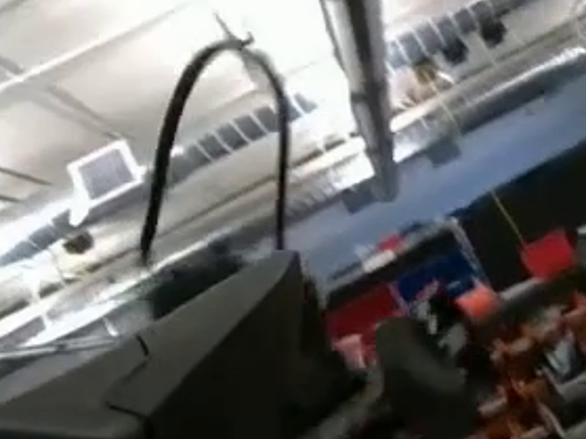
**How far from pixel (28,238) is pixel (553,391) (m)? Format: JSON**
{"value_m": 3.34}

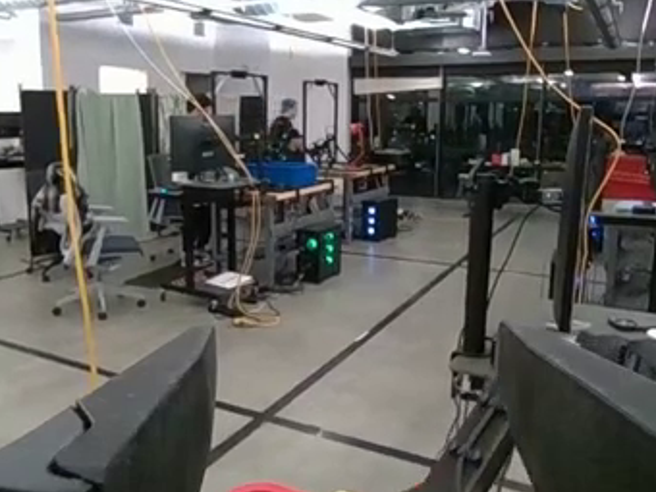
**How far from pixel (477,379) is pixel (232,191) (m)? Format: JSON**
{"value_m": 3.30}

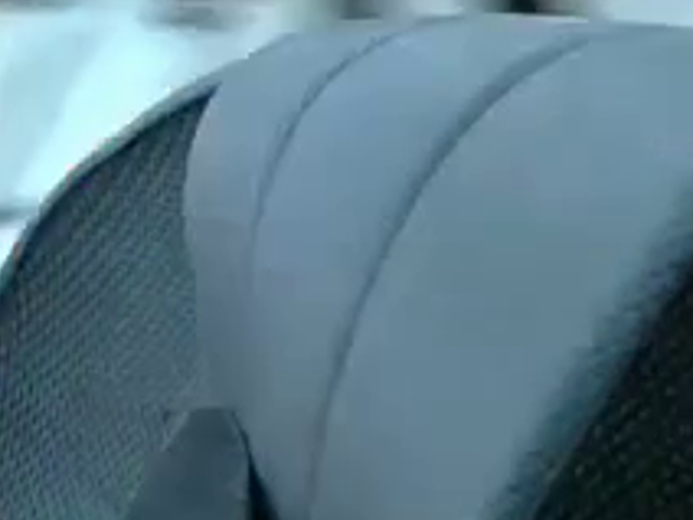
**How far from pixel (289,469) is pixel (560,158) (m)? Format: JSON**
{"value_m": 0.03}

